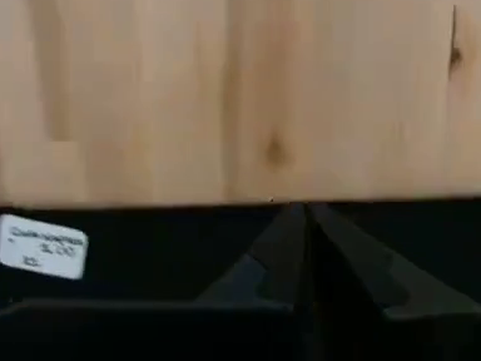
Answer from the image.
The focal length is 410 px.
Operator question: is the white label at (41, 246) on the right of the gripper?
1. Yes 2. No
2
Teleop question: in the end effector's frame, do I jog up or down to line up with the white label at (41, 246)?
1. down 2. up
1
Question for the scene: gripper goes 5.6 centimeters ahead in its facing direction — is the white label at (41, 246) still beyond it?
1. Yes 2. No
1
